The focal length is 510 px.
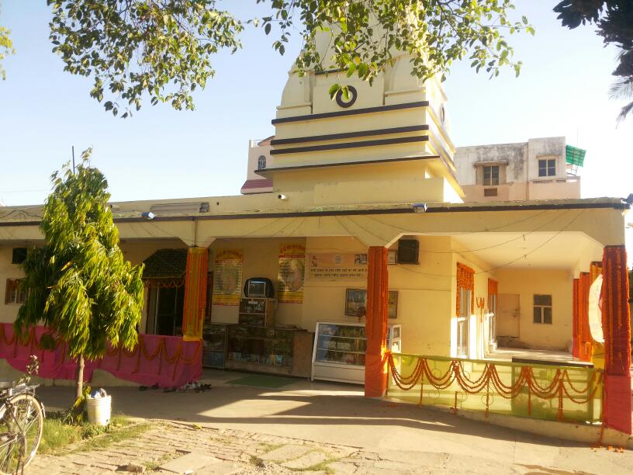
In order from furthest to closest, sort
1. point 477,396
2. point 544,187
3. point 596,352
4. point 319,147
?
point 544,187 → point 319,147 → point 596,352 → point 477,396

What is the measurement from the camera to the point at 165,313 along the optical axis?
1611cm

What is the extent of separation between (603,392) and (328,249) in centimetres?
703

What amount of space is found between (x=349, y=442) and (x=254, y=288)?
704 centimetres

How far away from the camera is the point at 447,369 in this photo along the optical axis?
31.6ft

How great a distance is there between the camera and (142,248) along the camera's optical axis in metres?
16.2

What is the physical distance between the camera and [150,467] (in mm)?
6215

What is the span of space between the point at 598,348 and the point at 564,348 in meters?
10.9

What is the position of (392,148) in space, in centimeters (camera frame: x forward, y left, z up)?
(1412, -209, 245)

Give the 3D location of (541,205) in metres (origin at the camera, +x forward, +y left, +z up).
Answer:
(9.12, -4.02, 0.57)

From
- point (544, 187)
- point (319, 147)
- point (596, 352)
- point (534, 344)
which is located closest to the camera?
point (596, 352)

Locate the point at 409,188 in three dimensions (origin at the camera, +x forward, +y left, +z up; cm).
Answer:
(1175, -215, 113)

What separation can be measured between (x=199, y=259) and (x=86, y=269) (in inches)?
163

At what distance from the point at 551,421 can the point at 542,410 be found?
0.21 m

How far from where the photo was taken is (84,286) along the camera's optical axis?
7.82 m

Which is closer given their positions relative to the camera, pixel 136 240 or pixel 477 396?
pixel 477 396

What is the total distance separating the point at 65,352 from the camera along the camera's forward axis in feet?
40.2

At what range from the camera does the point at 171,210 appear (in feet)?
51.1

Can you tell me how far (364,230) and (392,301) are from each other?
2.82 meters

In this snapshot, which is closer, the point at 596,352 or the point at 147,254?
the point at 596,352

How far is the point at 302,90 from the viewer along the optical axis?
51.6ft

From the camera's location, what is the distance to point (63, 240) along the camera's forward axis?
7918mm
